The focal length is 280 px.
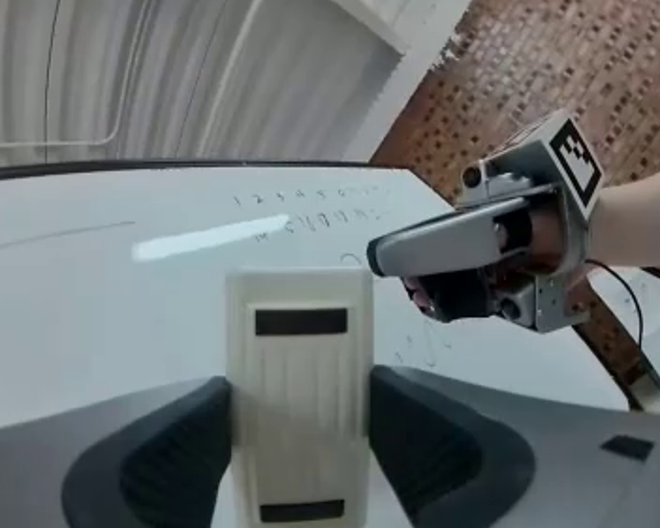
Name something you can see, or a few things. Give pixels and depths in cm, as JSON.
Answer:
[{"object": "eraser", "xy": [299, 403], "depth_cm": 9.8}]

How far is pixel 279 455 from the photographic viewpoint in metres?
0.093

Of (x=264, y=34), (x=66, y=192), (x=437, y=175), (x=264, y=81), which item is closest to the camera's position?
(x=66, y=192)

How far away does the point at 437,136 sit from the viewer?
1794 mm

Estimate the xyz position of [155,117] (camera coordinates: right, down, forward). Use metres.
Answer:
(-0.939, -0.780, 1.233)

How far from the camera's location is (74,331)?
154 mm

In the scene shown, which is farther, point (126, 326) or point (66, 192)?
point (66, 192)

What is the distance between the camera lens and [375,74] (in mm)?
2025

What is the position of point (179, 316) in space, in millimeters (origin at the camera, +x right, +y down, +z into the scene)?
(-118, 44, 207)

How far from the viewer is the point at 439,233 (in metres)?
0.155

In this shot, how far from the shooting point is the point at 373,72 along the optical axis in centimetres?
200.8

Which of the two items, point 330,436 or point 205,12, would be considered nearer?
point 330,436

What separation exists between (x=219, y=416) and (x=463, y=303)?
184 mm

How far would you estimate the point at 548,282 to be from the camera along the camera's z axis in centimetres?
17.1

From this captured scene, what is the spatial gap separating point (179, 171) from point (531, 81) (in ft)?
6.690

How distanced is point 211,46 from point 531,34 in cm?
193.5

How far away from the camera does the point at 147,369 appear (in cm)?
17.0

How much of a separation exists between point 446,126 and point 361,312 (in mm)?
2049
